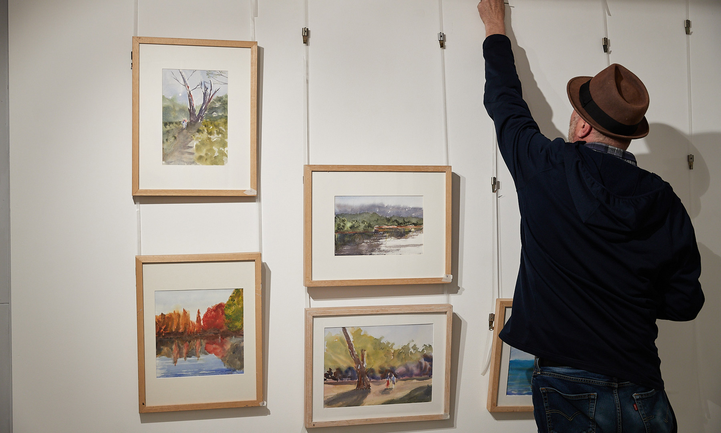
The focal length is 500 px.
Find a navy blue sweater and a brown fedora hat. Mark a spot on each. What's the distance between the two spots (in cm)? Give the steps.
Navy blue sweater: pixel (590, 245), depth ≈ 145.9 cm
Brown fedora hat: pixel (611, 102), depth ≈ 148.0 cm
Difference in the image plane ≈ 42.8 cm
Depth difference = 148.0 - 145.9 = 2.1 cm
Total distance = sqrt(difference in the image plane^2 + depth difference^2) = sqrt(42.8^2 + 2.1^2) = 42.9 cm
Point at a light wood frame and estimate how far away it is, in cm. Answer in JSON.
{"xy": [252, 120], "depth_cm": 175.3}
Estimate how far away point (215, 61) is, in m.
1.748
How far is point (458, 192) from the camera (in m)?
1.895
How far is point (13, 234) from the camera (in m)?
1.718
